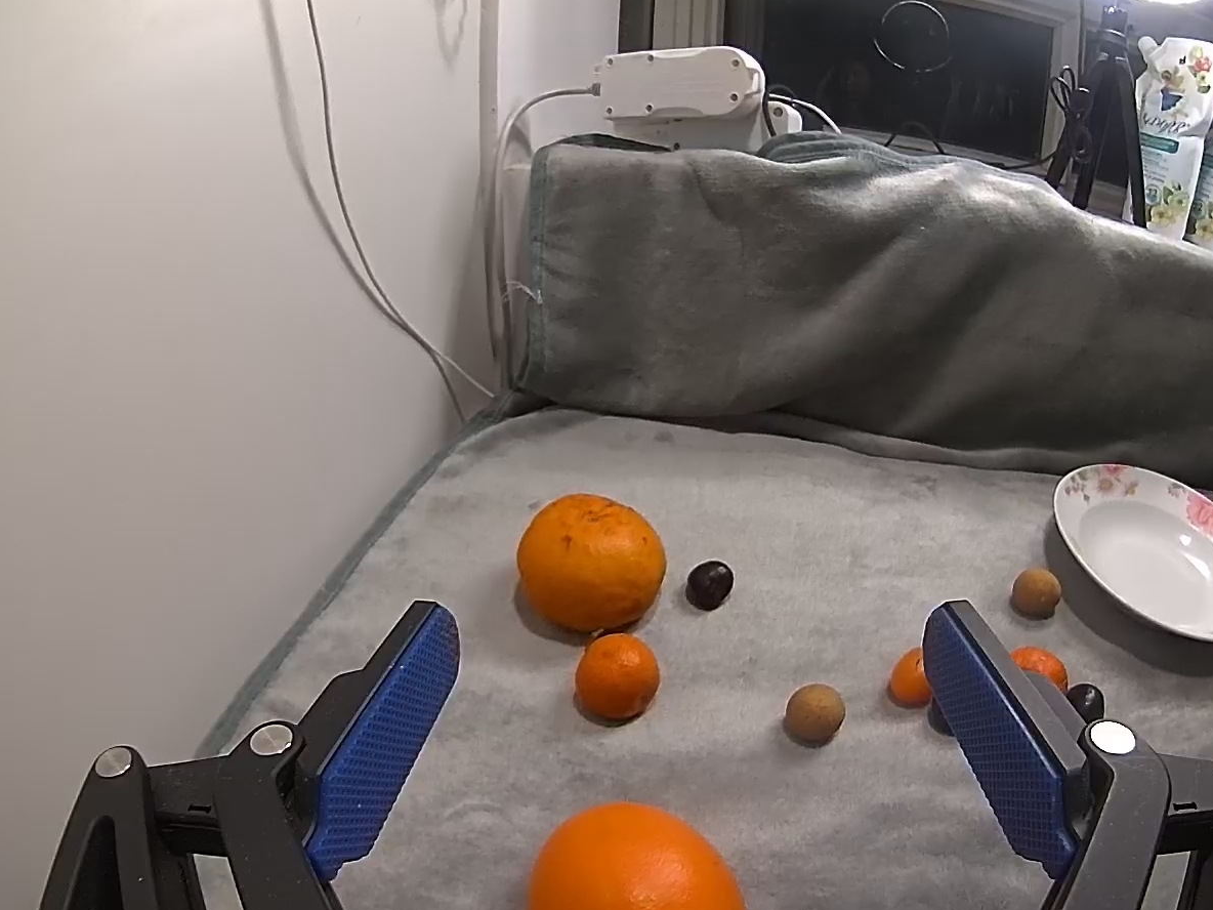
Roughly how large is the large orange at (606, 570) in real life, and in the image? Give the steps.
True size ≈ 6.9 cm
Opposite edges: (522, 538), (657, 590)
Size in the image = √((657 − 522)² + (590 − 538)²) = 145 px
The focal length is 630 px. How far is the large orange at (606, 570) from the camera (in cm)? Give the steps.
Distance from the camera = focal length × true size ÷ size in the image = 630 × 6.9 ÷ 145 = 30.0 cm
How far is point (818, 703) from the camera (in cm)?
23.9
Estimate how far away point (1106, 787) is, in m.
0.058
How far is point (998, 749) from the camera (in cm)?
7.6
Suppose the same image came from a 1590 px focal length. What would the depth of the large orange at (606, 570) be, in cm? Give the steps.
Distance from the camera = focal length × true size ÷ size in the image = 1590 × 6.9 ÷ 145 = 75.7 cm
